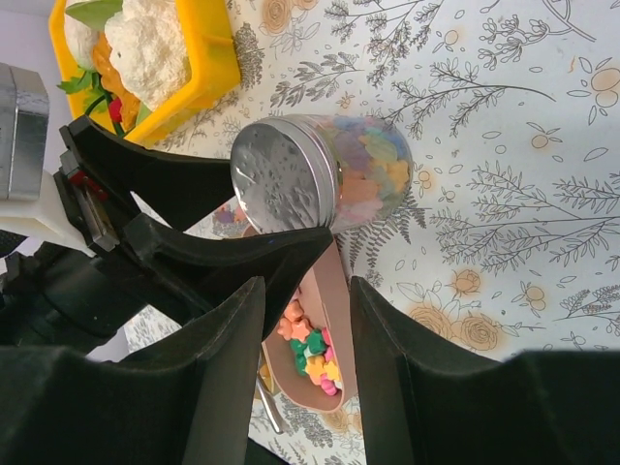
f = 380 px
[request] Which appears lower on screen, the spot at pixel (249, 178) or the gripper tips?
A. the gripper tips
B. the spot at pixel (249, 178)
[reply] A
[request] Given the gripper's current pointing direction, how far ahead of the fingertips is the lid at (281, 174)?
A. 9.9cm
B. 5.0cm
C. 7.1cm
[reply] A
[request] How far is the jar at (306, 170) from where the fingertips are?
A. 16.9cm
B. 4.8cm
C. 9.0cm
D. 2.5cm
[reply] C
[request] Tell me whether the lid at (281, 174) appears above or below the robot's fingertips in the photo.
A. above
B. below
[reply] A
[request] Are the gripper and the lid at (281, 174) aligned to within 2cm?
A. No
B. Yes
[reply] A
